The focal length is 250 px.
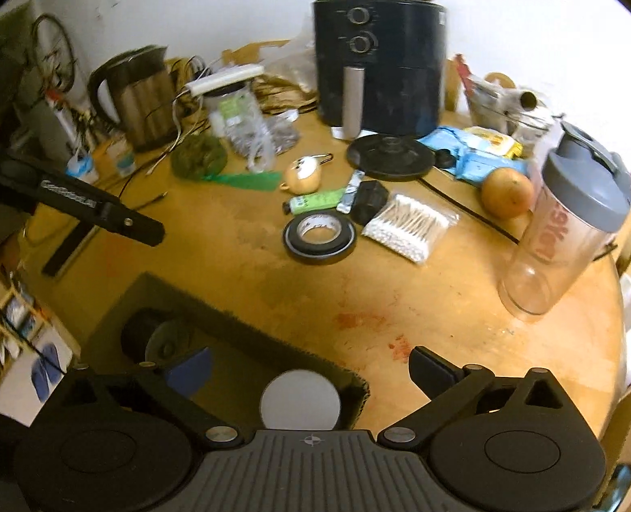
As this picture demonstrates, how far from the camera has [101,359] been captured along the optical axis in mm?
148

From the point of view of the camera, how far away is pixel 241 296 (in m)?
0.214

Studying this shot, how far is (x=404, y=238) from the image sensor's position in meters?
0.216

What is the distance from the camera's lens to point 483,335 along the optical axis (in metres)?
0.181

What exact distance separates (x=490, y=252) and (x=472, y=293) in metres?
0.058

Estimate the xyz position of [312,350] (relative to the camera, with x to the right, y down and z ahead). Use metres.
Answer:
(-0.002, 0.073, 0.186)

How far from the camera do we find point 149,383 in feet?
0.212

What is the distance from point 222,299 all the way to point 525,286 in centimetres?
26.7

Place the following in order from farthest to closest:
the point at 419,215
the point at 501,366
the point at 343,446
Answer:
the point at 419,215, the point at 501,366, the point at 343,446

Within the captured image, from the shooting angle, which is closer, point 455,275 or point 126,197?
point 455,275

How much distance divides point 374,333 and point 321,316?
45 millimetres

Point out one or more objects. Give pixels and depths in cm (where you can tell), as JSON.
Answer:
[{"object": "silver stick", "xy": [352, 192]}, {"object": "cardboard box", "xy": [260, 350]}, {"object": "black block", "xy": [369, 201], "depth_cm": 23.9}, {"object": "dark roll", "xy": [152, 343], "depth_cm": 15.4}, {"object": "green tube", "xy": [314, 201]}, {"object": "clear shaker bottle", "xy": [565, 235]}]

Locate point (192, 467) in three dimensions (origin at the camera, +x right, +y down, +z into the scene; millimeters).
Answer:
(-29, 49, 38)

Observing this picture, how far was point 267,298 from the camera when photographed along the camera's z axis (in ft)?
0.700

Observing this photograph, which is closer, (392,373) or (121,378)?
(121,378)

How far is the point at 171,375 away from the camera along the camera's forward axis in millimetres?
78

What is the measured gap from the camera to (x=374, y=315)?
202 mm

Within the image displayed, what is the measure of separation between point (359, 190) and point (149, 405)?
0.243 m
